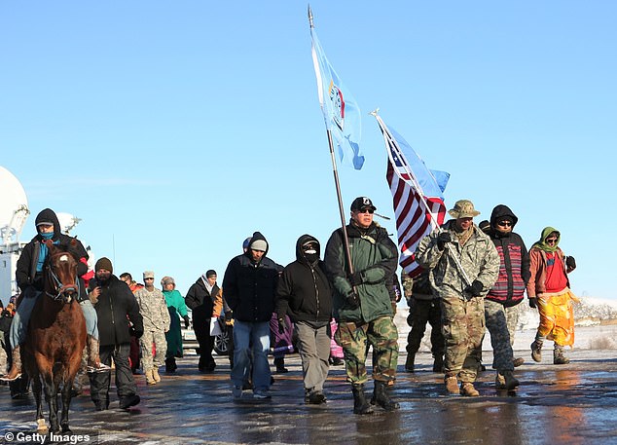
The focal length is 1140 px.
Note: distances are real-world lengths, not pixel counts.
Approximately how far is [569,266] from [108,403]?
766 cm

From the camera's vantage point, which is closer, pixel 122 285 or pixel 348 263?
pixel 348 263

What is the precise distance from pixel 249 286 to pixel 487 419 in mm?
4839

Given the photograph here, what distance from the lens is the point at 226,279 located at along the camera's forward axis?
14.5m

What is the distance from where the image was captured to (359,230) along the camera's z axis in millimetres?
11828

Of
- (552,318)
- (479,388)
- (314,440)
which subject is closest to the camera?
(314,440)

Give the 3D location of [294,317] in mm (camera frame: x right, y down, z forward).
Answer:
(-167, 1128, 13438)

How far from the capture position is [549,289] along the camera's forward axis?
1744 centimetres

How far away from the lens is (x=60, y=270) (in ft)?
36.9

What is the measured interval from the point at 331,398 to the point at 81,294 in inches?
124

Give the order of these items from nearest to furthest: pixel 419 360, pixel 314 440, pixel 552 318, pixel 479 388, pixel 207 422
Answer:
pixel 314 440 → pixel 207 422 → pixel 479 388 → pixel 552 318 → pixel 419 360

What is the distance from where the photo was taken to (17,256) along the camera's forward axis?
4856 centimetres

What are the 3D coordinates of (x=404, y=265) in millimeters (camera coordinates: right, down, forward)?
(1336, 597, 15836)

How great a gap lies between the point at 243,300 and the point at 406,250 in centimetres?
238

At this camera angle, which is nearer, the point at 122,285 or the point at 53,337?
the point at 53,337

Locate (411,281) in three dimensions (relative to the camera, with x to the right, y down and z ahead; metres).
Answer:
(1.58, 0.92, 17.53)

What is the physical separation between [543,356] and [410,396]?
25.1 feet

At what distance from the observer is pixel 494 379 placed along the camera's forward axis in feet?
48.4

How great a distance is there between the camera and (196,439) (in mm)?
9938

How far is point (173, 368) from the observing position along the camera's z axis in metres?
21.5

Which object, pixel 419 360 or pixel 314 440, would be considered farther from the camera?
pixel 419 360

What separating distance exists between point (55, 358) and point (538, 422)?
4.99 metres

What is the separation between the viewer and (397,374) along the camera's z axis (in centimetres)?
1677
